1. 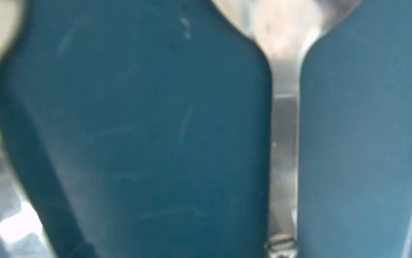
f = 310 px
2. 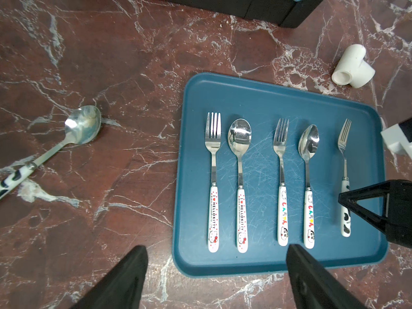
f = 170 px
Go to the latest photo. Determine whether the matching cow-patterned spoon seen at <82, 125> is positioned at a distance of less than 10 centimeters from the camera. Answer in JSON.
{"result": false}
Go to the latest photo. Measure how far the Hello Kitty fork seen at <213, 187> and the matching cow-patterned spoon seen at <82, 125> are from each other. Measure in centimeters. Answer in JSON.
{"result_cm": 17.3}
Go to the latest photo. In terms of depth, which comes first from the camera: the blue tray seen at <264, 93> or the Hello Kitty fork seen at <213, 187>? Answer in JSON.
{"result": "Hello Kitty fork"}
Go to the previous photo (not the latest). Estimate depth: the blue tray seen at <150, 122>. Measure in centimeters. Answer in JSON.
{"result_cm": 6.5}
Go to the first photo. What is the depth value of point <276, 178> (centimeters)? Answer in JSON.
{"result_cm": 7.1}
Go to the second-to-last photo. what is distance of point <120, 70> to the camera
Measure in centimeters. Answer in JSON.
{"result_cm": 6.1}
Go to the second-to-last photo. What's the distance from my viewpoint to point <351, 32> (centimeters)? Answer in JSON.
{"result_cm": 6.1}
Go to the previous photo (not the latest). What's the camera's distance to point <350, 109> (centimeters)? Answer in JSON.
{"result_cm": 6.7}
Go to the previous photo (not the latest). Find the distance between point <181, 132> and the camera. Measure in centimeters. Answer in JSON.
{"result_cm": 6.6}
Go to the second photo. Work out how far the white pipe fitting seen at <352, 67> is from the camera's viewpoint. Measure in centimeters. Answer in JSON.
{"result_cm": 28.9}
